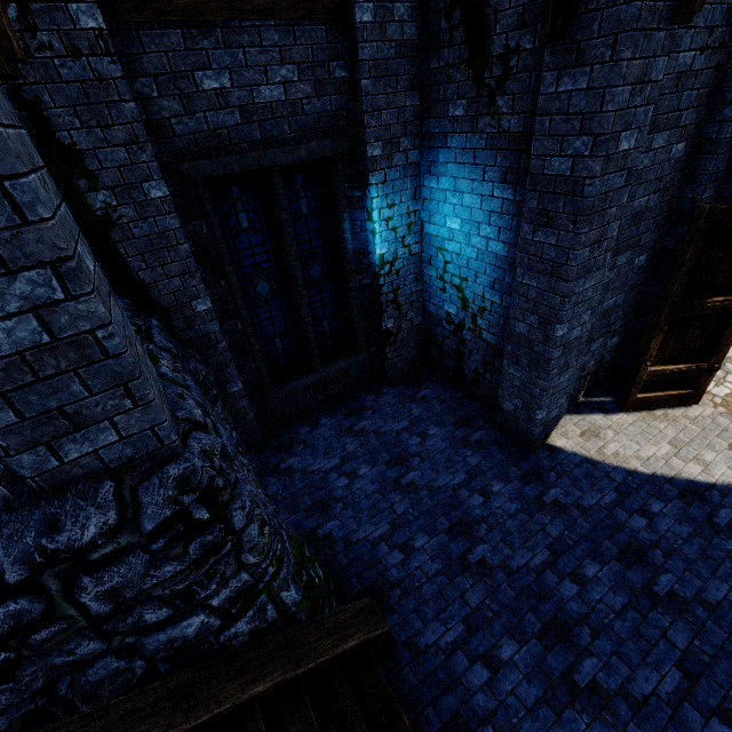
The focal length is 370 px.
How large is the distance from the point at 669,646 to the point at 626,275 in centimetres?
481

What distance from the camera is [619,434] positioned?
20.5 feet

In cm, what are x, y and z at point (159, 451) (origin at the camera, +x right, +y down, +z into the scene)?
(-143, 59, 253)

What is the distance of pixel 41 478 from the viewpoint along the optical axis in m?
2.21

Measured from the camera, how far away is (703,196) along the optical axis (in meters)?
5.23

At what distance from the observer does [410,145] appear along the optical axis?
5723 mm

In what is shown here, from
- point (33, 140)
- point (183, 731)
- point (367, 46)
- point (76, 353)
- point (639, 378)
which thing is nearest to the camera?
point (76, 353)

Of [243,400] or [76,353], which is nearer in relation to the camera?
[76,353]

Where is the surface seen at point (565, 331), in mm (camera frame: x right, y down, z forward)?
(2635, -461, 4832)

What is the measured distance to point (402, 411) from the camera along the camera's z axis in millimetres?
7234

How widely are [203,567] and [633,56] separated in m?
5.62

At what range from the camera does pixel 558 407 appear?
19.3 ft

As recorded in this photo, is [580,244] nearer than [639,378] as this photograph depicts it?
Yes

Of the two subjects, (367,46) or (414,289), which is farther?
(414,289)

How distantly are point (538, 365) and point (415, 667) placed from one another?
401cm

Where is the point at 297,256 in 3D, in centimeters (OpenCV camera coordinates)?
(-108, -173, 579)

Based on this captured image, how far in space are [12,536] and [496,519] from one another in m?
5.14

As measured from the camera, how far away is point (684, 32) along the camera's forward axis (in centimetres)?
387

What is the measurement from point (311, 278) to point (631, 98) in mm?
4771

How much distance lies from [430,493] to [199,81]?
6218 mm

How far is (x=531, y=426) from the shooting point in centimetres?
584

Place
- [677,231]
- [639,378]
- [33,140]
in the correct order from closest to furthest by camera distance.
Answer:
[33,140] → [677,231] → [639,378]

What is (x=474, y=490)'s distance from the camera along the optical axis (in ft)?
18.5
